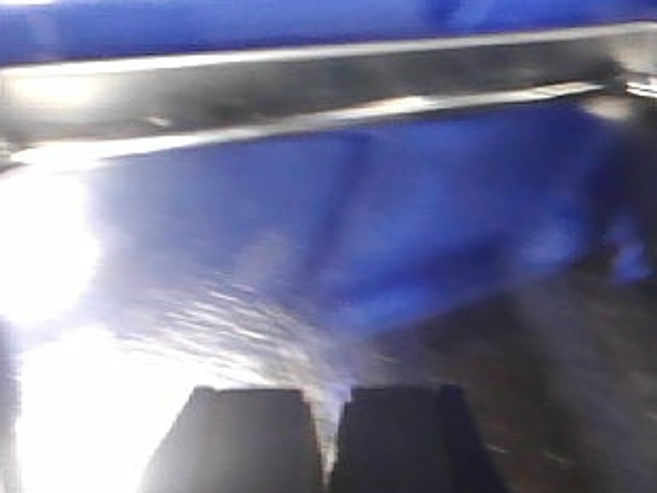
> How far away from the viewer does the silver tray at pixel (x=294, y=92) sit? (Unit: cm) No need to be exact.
36
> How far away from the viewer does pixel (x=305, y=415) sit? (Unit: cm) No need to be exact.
12
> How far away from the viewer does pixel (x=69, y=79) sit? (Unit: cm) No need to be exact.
32
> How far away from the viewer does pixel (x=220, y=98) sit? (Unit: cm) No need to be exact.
35
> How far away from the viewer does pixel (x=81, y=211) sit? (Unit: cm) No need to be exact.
35
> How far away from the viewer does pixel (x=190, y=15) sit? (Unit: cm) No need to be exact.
33
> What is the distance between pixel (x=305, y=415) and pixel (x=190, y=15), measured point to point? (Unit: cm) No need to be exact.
24
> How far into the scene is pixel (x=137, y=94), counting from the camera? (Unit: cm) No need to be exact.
34
